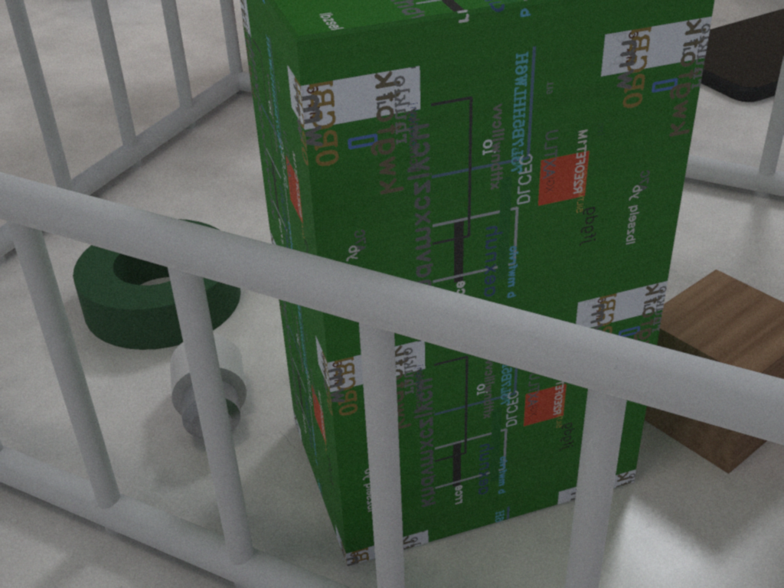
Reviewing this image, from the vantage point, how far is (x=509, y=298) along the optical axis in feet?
0.782

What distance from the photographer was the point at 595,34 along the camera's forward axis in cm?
20.4

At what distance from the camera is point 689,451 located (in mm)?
309

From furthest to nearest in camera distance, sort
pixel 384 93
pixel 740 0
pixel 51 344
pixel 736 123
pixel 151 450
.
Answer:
1. pixel 740 0
2. pixel 736 123
3. pixel 151 450
4. pixel 51 344
5. pixel 384 93

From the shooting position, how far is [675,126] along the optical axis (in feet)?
0.737

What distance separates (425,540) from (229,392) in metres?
0.080

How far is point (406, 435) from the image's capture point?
254 millimetres

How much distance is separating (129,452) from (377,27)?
0.187 metres

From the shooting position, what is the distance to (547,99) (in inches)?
8.22

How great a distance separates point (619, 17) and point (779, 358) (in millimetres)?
131

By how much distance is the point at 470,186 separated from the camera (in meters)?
0.215

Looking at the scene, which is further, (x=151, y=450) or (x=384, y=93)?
(x=151, y=450)

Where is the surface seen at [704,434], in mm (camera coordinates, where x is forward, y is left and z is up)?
(302, -98, -44)

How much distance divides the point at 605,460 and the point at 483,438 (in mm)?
86

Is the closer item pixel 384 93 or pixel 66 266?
pixel 384 93

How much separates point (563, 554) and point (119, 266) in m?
0.206

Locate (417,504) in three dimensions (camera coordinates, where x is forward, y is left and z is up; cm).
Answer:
(27.1, -0.7, -6.0)

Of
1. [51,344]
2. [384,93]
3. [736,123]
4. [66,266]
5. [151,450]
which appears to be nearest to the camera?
[384,93]

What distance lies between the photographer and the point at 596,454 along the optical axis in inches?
7.07

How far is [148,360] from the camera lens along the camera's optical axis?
0.356 meters

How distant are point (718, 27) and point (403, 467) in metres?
0.419

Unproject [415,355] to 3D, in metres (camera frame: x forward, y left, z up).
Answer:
(0.239, -0.006, -0.015)
